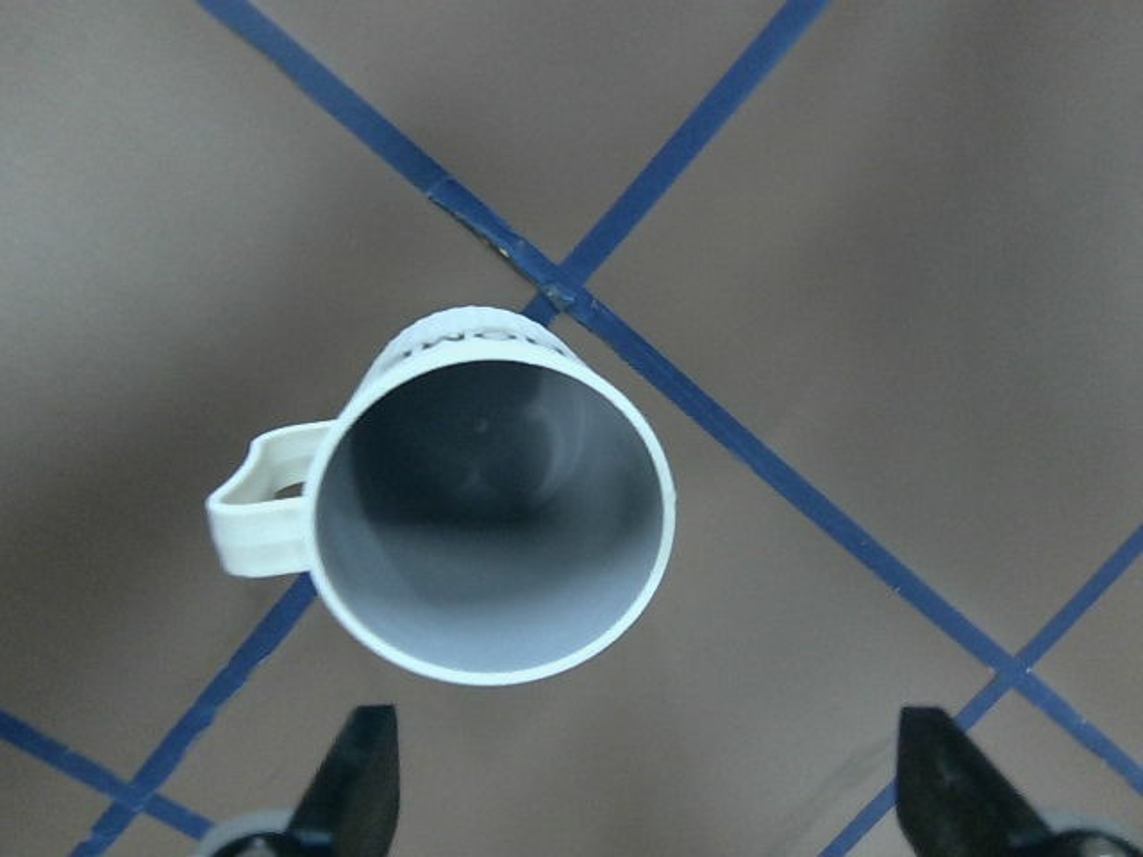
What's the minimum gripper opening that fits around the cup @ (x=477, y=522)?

Looks like 83 millimetres.

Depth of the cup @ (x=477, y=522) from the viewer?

Roughly 282 millimetres.

